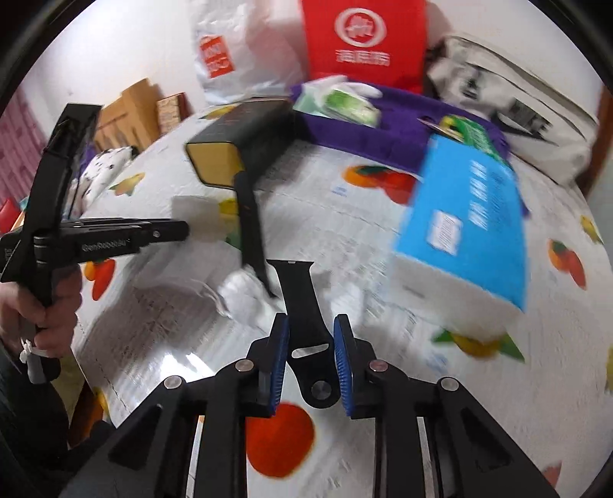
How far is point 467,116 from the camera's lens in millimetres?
275

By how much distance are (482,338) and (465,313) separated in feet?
0.115

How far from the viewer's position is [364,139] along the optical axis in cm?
23.7

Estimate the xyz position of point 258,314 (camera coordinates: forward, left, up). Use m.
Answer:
(0.152, 0.036, -0.036)

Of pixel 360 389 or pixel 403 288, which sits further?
pixel 403 288

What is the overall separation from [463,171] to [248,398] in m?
0.191

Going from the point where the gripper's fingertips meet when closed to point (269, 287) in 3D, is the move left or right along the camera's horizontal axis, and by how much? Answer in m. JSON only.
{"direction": "left", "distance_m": 0.032}

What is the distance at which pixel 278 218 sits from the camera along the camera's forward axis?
209 mm

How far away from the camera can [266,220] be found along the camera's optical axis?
8.27 inches

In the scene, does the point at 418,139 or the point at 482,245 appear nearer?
the point at 482,245

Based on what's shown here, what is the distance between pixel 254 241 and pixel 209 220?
5.5 centimetres

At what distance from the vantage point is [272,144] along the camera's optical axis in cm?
23.9

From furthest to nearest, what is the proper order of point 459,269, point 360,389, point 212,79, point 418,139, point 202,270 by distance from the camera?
1. point 212,79
2. point 418,139
3. point 202,270
4. point 459,269
5. point 360,389

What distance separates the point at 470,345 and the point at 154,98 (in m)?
1.148

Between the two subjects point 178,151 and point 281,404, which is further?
point 178,151

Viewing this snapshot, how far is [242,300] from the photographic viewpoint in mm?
146

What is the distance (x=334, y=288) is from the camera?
0.165m

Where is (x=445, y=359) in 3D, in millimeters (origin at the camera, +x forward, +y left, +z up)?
(127, -87, -65)

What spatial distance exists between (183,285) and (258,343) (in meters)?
0.119

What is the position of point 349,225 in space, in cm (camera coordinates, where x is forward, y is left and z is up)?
(19.8, -3.2, 3.0)

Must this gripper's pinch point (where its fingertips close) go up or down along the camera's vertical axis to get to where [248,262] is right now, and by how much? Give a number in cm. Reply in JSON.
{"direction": "up", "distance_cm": 3.5}

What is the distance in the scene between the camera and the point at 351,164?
0.247 metres

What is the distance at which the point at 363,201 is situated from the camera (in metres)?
0.214

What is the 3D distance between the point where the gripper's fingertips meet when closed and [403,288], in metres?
0.057

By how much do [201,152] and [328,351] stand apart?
221 mm

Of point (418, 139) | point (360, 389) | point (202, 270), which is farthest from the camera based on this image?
point (418, 139)

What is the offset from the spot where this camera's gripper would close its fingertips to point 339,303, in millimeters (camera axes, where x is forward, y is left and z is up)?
(29, -17, 7)
